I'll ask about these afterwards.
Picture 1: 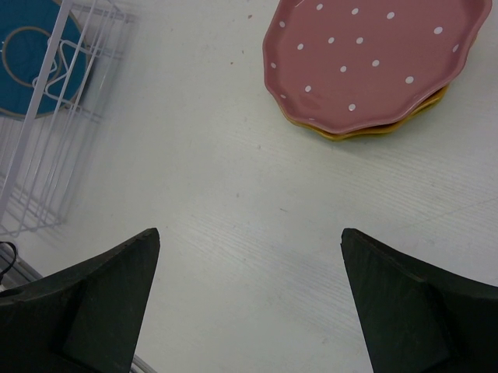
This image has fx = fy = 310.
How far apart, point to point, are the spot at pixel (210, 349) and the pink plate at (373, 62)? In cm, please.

36.4 centimetres.

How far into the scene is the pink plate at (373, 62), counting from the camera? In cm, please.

27.0 centimetres.

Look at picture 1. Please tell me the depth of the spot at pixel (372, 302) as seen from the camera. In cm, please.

11.1 centimetres.

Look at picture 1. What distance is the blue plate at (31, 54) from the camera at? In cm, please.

41.7 centimetres.

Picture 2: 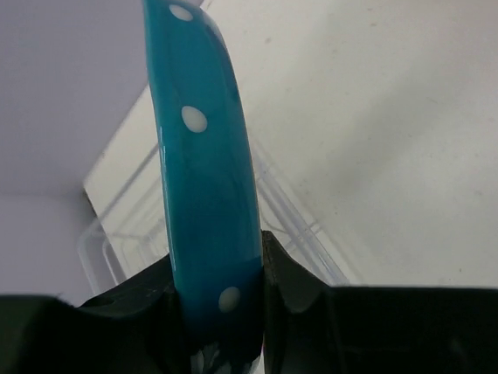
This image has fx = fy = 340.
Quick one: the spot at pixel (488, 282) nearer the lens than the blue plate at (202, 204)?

No.

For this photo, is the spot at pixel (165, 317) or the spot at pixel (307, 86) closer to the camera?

The spot at pixel (165, 317).

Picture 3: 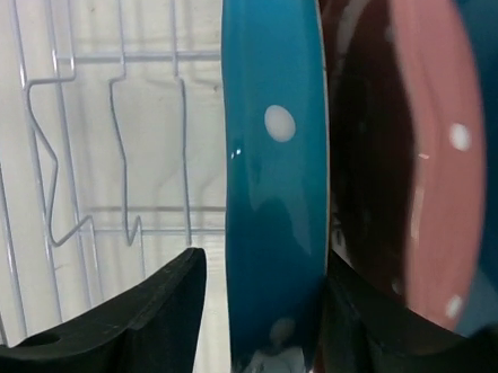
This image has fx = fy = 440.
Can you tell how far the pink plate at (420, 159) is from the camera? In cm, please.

9.6 centimetres.

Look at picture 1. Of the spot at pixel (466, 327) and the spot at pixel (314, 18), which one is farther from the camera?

The spot at pixel (314, 18).

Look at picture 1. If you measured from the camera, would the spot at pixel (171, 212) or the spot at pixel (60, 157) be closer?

The spot at pixel (171, 212).

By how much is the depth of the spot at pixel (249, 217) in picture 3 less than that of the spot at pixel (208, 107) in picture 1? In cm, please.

30.3 centimetres.

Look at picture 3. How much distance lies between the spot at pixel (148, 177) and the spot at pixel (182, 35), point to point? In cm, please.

9.3 centimetres.

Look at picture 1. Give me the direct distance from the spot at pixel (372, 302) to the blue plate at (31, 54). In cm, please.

51.6 centimetres.

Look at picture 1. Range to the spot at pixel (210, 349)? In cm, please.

37.3 centimetres.

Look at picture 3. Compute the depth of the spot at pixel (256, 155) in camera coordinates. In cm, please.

10.3 centimetres.

